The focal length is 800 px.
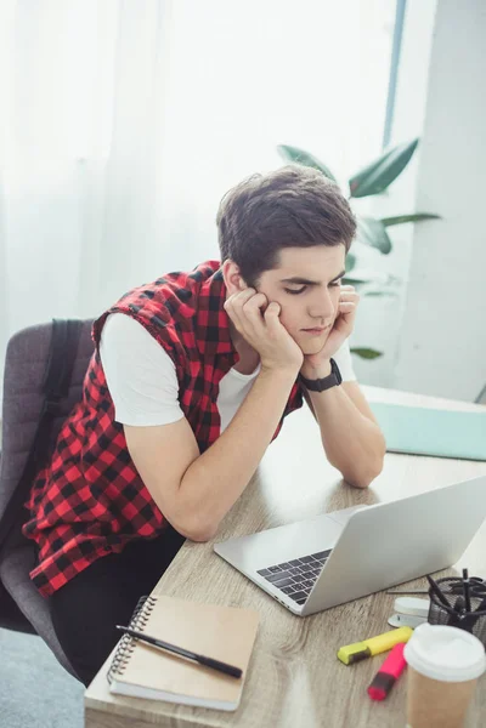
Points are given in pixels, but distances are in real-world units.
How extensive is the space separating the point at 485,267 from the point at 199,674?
2057 mm

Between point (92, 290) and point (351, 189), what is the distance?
877mm

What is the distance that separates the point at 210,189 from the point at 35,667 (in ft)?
4.91

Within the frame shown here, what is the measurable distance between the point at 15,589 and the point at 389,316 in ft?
5.81

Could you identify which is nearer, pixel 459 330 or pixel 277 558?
pixel 277 558

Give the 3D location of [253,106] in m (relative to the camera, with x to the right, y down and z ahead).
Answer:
(0.03, -0.81, 2.50)

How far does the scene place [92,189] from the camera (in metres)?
2.48

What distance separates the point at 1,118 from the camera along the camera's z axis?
2348mm

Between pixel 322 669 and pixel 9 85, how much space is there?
6.67 feet

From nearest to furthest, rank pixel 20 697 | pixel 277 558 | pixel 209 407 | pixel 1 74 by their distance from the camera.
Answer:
pixel 277 558
pixel 209 407
pixel 20 697
pixel 1 74

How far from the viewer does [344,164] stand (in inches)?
102

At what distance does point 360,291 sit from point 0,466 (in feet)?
5.24

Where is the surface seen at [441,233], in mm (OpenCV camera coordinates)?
(638, -419, 2559)

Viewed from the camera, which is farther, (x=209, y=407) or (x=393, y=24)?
(x=393, y=24)

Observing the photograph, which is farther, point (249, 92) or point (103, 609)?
point (249, 92)

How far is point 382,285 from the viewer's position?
272 centimetres

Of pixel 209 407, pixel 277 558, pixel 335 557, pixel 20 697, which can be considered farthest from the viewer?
pixel 20 697

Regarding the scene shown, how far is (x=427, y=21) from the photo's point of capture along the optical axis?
98.7 inches

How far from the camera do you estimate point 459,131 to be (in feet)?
8.14

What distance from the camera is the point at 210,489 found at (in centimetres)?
112

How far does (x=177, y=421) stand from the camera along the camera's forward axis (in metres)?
1.16

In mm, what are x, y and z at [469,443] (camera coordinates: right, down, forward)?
(436, 153, 1534)

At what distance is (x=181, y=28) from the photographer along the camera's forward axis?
241 centimetres
